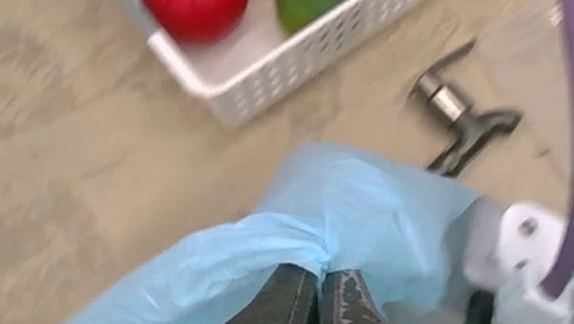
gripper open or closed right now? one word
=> Closed
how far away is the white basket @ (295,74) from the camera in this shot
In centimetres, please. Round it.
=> roughly 51 cm
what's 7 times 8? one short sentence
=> 7 times 8 is 56.
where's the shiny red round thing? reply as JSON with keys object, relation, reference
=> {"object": "red round thing", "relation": "in", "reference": "white basket"}
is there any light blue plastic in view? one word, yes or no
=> Yes
